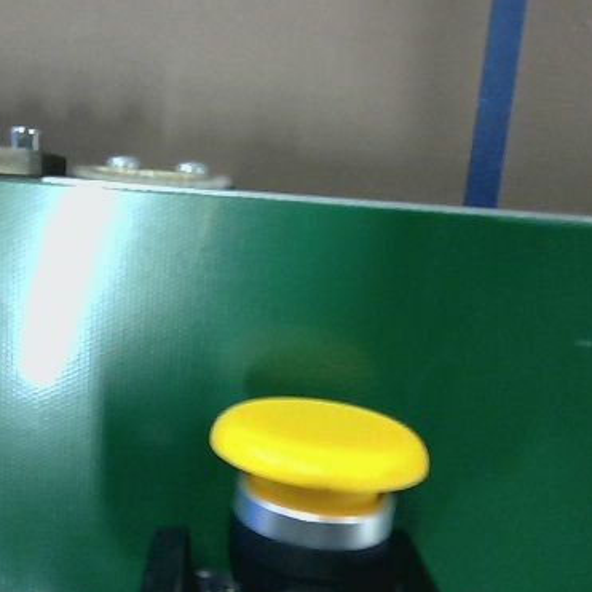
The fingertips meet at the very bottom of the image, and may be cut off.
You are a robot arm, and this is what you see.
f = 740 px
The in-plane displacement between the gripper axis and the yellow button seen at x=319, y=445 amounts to 0.1 in right and 1.3 in up.
